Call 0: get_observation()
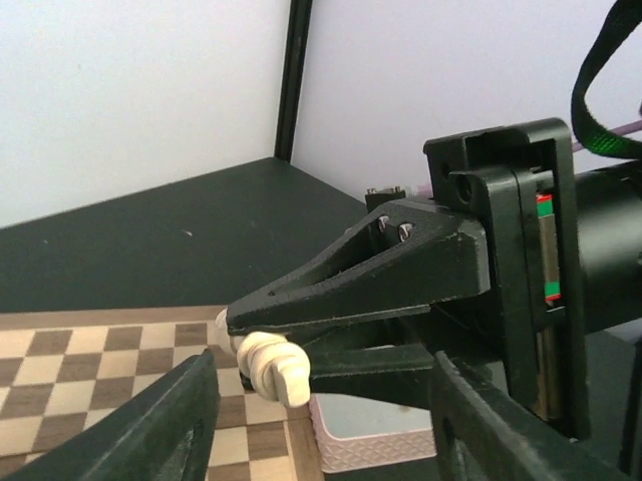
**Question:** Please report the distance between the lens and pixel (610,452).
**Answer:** 38.6 cm.

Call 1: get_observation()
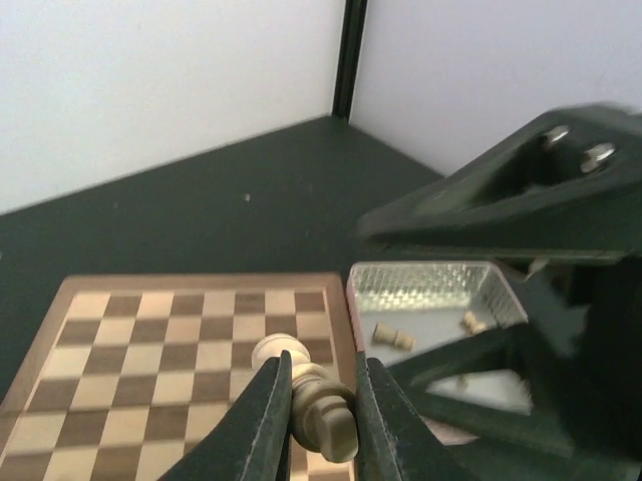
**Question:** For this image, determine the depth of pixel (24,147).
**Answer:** 50.2 cm.

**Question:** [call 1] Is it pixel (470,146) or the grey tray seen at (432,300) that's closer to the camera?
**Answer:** The grey tray seen at (432,300).

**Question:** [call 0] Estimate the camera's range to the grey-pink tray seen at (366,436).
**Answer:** 30.2 cm.

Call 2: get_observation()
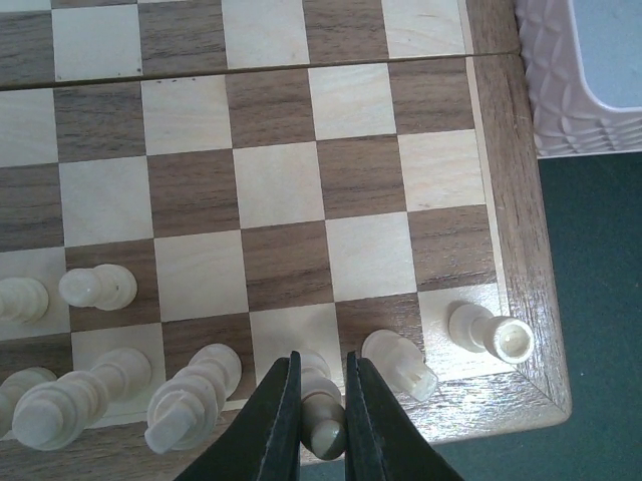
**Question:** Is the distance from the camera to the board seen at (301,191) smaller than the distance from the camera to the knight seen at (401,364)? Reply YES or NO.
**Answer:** NO.

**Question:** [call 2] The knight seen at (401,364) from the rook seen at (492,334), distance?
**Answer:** 2.9 cm.

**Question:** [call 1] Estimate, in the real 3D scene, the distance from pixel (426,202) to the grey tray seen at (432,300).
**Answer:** 35.8 cm.

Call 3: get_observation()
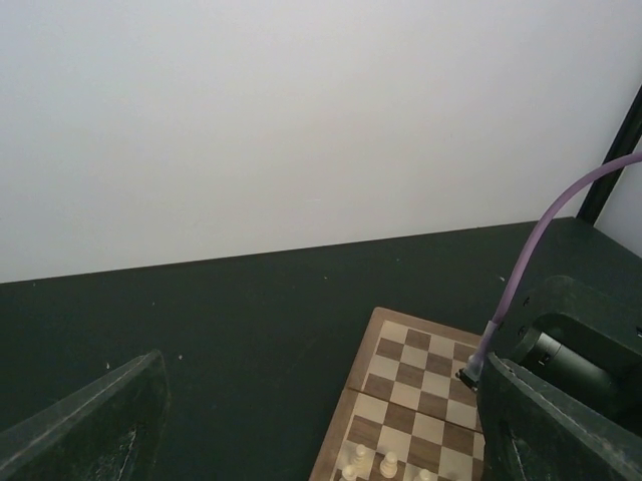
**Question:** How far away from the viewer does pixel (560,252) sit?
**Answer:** 73.7 cm.

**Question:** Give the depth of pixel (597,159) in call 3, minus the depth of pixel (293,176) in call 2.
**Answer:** 67.0 cm.

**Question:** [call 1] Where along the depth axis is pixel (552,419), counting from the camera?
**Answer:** 12.7 cm.

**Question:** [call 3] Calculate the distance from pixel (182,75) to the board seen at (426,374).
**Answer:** 49.0 cm.

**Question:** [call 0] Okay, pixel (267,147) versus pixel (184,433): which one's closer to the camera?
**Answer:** Pixel (184,433).

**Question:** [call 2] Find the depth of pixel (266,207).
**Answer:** 14.0 cm.

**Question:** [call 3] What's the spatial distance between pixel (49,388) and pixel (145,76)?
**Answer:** 39.8 cm.

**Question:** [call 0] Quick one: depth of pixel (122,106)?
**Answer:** 58.7 cm.

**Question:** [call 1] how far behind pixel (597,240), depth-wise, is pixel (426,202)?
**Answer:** 2.9 cm.

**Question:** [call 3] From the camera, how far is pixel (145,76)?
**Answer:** 50.8 cm.

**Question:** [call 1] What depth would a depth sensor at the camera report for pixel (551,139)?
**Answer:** 12.1 cm.

